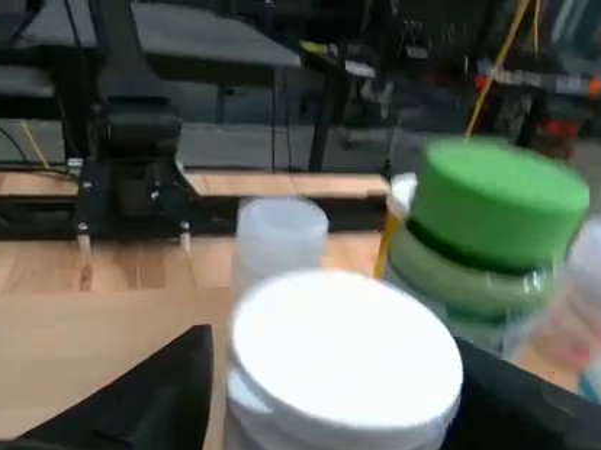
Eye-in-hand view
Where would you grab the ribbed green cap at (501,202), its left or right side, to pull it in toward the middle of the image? left
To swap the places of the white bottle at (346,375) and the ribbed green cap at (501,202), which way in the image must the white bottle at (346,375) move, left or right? right
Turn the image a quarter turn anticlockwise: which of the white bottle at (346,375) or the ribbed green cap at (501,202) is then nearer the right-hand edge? the white bottle
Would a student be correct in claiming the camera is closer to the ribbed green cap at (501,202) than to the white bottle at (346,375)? no
